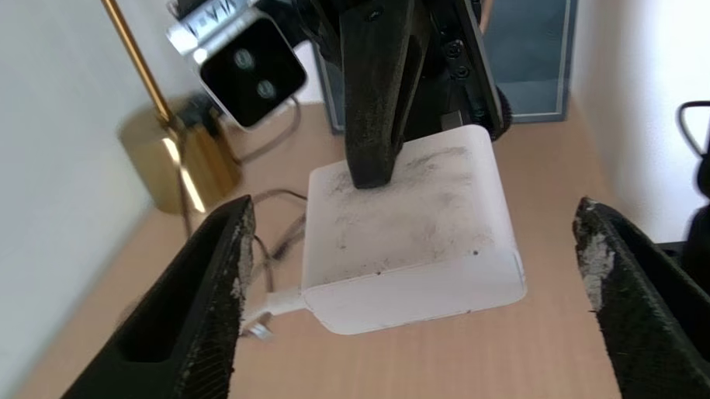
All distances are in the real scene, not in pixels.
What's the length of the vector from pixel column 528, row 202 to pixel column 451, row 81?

38.1 cm

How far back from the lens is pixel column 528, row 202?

54.5 cm

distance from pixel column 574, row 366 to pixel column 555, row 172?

26.5 cm

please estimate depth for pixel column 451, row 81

20.0 cm

